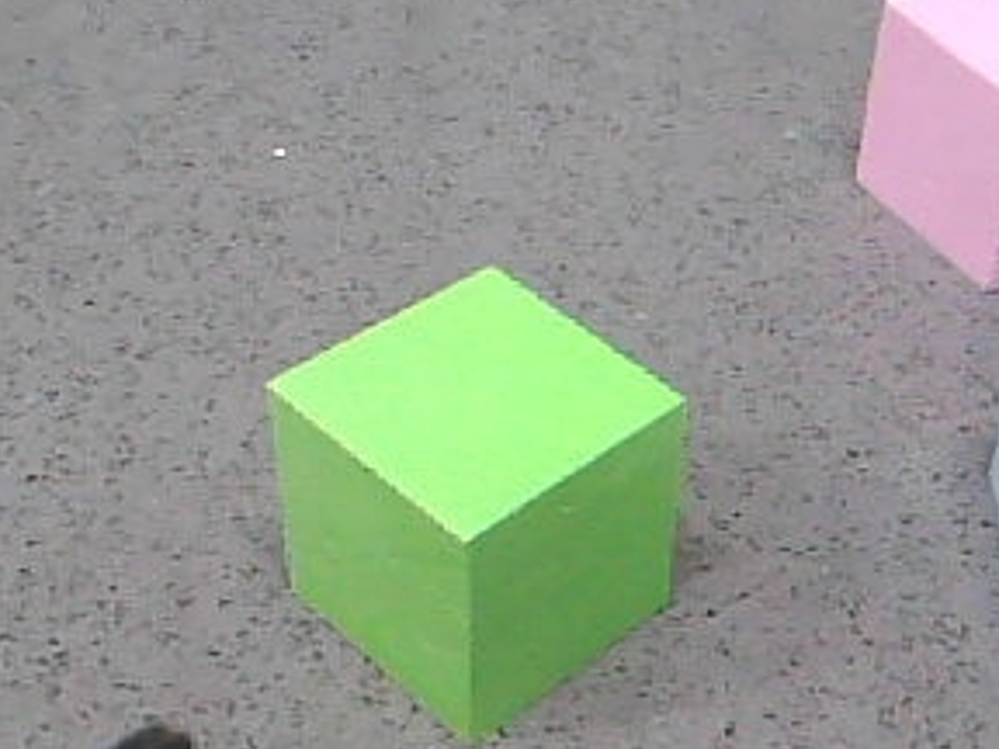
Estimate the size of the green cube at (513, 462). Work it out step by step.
Actual span: about 9.0 cm
Edges: (315, 605), (644, 368)
Span in the image = sqrt((644 - 315)^2 + (605 - 368)^2) = 405 px
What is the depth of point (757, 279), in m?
0.478
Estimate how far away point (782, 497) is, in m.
0.415
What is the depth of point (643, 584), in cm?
37.1
